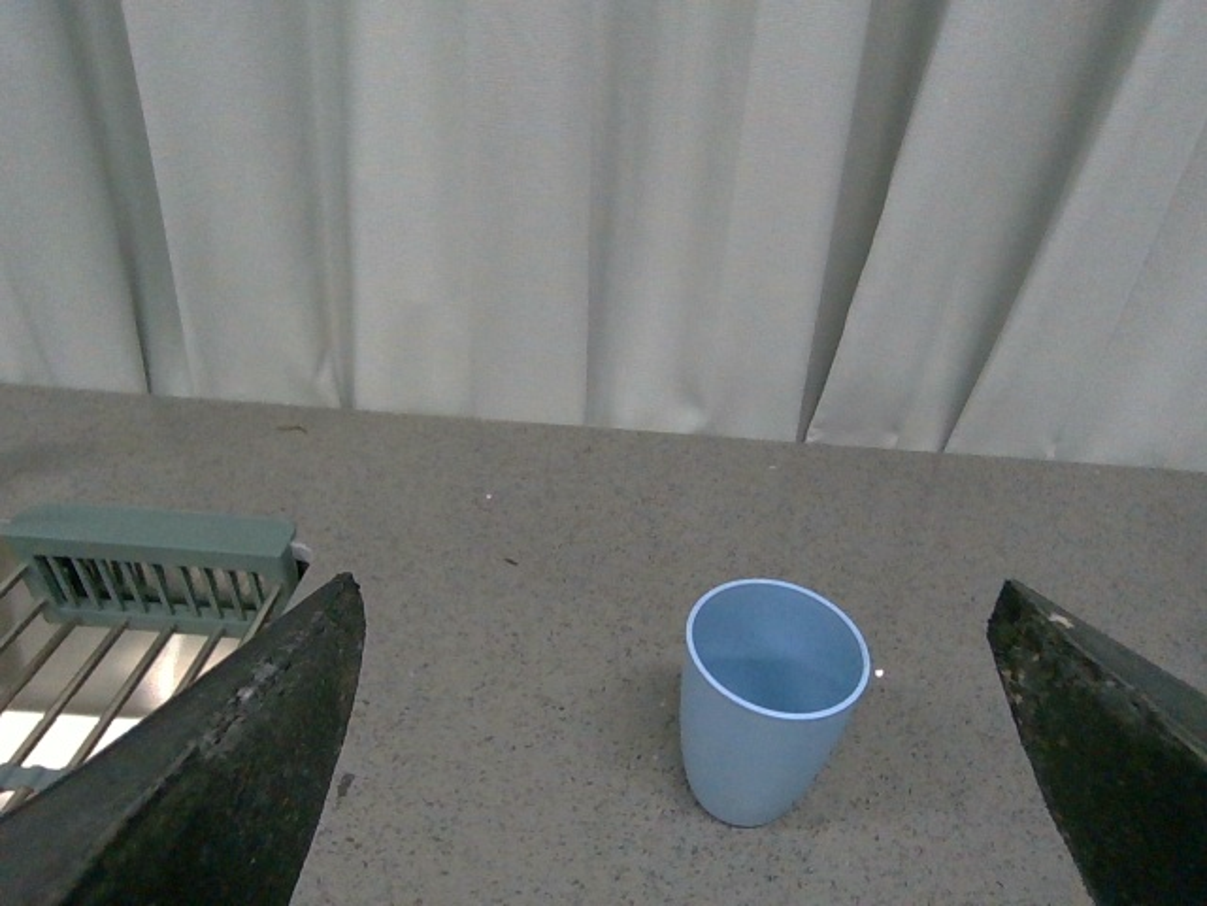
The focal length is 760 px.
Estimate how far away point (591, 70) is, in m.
0.50
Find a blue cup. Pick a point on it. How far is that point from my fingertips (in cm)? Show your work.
Where the fingertips would meet: pixel (678, 601), depth ≈ 10.2 cm
Blue cup: pixel (777, 665), depth ≈ 37.0 cm
Ahead = object depth - fingertip depth = 37.0 - 10.2 = 26.8 cm
Right of the fingertips ≈ 7.6 cm
Down from the fingertips ≈ 8.0 cm
Total distance = sqrt(ahead^2 + right^2 + down^2) = sqrt(26.8^2 + 7.6^2 + 8.0^2) = 29.0 cm
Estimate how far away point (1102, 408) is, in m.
0.64
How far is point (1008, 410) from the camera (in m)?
0.64
